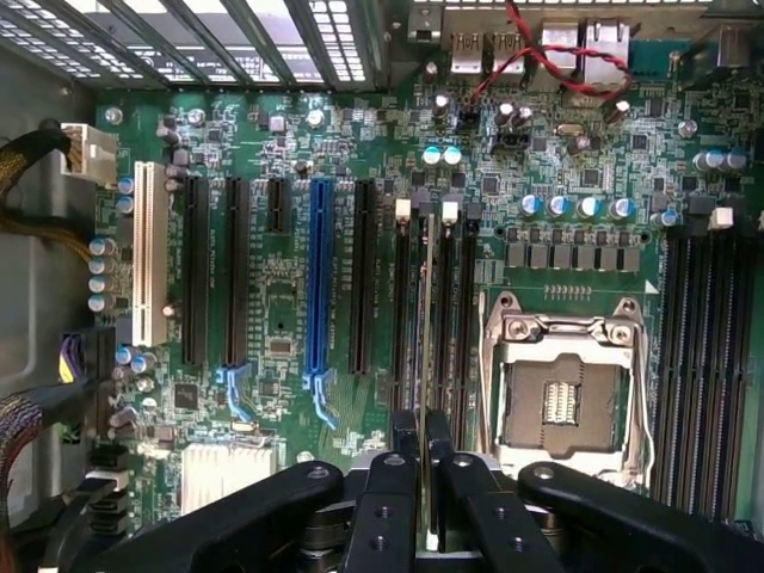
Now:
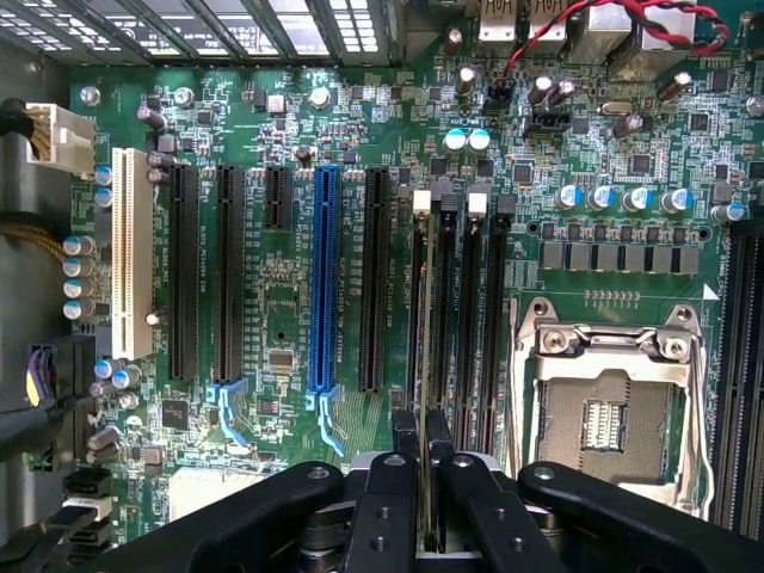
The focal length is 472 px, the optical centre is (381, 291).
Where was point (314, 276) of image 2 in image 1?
[310, 273]
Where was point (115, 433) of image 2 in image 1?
[132, 414]
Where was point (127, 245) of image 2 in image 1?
[146, 246]
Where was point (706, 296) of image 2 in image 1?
[647, 290]
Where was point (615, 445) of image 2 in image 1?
[571, 420]
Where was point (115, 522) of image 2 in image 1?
[131, 493]
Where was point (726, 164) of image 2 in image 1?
[662, 177]
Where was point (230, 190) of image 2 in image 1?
[238, 198]
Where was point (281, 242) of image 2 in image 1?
[281, 244]
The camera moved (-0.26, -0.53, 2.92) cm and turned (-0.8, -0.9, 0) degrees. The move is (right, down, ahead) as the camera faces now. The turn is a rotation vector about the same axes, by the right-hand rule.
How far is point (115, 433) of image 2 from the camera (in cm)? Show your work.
Same point in image 1: (132, 414)
Lens distortion: small
With the camera's turn undone = (132, 414) rotated by (0.8, 0.9, 0) degrees = (142, 406)
Shift in x = 142 - 115 = 27 px
Pixels from centre = 142 - 381 = -239 px
Depth = (focal length × move right - pixels from centre × move ahead) / shift = (472 × (-0.26) - (-239) × 2.92) / 27 = (-122.72 - (-697.88)) / 27 = 575.16 / 27 = 21.3 cm
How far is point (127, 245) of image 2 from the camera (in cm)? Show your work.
Same point in image 1: (146, 246)
Lens distortion: small
With the camera's turn undone = (146, 246) rotated by (0.8, 0.9, 0) degrees = (155, 240)
Shift in x = 155 - 127 = 28 px
Pixels from centre = 155 - 381 = -226 px
Depth = (focal length × move right - pixels from centre × move ahead) / shift = (472 × (-0.26) - (-226) × 2.92) / 28 = (-122.72 - (-659.92)) / 28 = 537.2 / 28 = 19.2 cm
